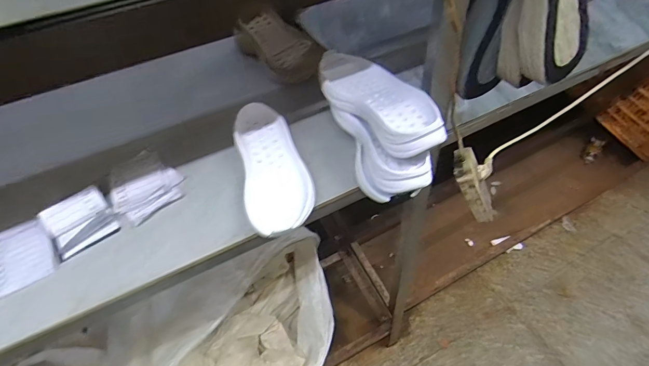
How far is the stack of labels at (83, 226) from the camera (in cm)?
58.0
